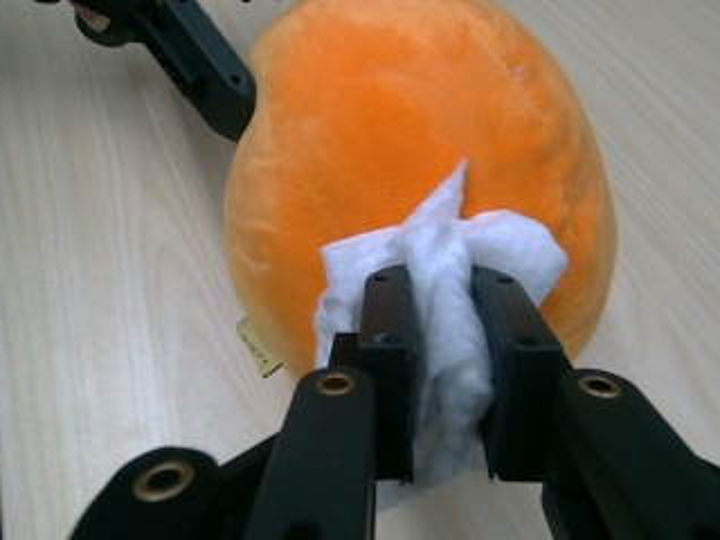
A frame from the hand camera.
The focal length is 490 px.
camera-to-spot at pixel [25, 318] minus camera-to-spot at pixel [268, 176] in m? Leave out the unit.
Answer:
0.083
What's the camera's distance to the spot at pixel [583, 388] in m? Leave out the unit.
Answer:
0.065
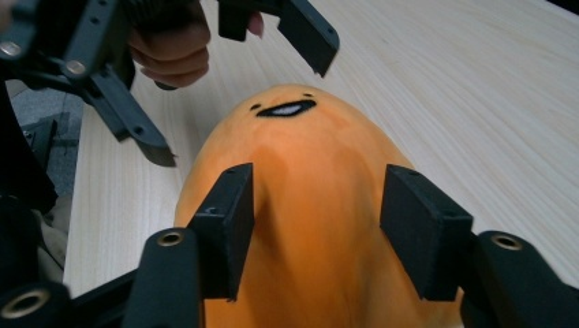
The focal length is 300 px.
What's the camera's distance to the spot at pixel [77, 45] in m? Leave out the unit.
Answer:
0.112
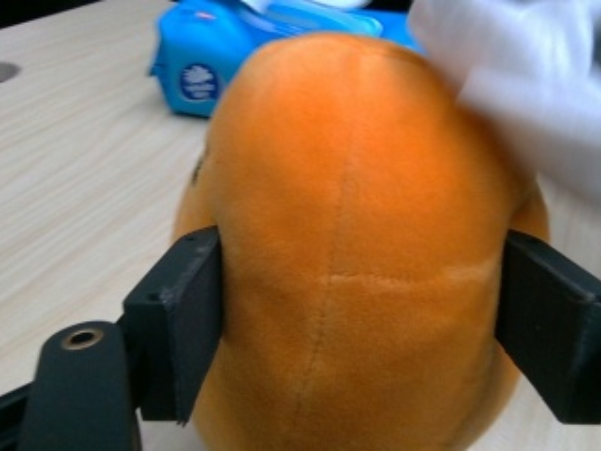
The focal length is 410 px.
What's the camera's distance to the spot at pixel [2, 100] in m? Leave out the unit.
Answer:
0.328
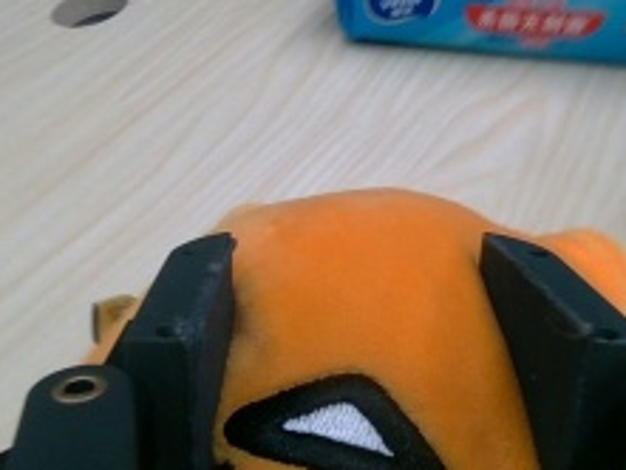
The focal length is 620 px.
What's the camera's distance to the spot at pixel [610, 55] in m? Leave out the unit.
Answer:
0.290
